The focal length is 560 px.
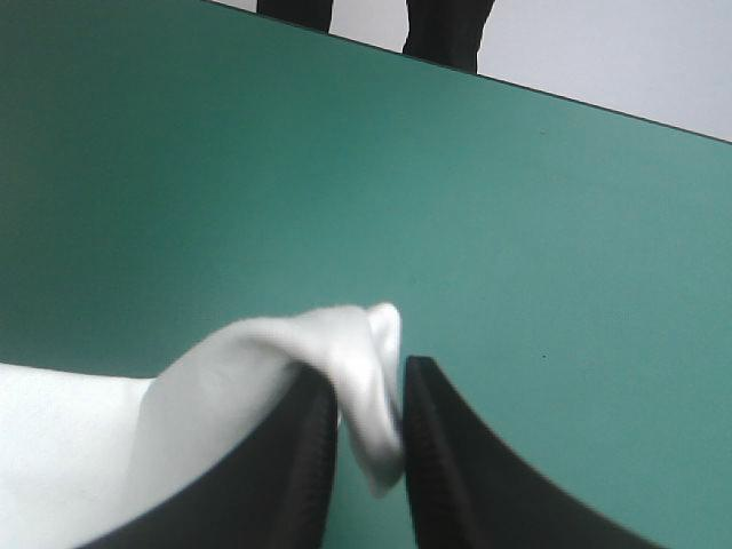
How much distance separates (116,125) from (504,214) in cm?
21.4

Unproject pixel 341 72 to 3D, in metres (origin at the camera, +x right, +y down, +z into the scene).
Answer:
(-0.014, -0.104, 0.337)

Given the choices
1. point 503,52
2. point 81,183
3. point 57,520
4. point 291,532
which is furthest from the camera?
point 503,52

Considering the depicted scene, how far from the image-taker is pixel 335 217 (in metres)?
0.295

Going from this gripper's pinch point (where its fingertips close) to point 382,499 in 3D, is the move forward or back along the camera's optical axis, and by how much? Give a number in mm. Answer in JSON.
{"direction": "forward", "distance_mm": 117}

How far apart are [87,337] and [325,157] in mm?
147

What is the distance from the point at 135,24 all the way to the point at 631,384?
33.4 cm

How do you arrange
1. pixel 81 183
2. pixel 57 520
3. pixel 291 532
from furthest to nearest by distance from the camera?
1. pixel 81 183
2. pixel 57 520
3. pixel 291 532

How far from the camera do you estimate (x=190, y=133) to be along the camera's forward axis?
1.003 feet

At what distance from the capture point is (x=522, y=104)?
0.345 metres

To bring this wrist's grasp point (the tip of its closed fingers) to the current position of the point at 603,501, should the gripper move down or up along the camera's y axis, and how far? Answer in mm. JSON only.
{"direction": "down", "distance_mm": 79}

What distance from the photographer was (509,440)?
25.7 cm

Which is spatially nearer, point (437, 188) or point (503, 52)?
point (437, 188)

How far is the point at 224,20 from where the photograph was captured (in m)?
0.342

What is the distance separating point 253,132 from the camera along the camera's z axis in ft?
1.022

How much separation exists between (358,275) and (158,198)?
0.108 meters

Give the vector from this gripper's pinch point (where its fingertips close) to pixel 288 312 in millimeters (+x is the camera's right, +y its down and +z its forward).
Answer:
(-37, -1, 147)

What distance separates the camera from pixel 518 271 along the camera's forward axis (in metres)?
0.296

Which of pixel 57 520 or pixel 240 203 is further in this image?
pixel 240 203

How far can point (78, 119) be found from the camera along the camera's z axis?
301mm

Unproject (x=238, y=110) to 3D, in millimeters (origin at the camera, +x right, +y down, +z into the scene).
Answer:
(-70, -77, 316)

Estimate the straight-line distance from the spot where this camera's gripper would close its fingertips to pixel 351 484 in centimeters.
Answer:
13.6

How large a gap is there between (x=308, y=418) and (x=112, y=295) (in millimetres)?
202

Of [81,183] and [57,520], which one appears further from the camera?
[81,183]

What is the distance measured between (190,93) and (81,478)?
20.4cm

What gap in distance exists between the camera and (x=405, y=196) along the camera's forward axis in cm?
30.6

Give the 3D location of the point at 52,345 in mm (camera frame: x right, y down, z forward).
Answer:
(-136, 43, 249)
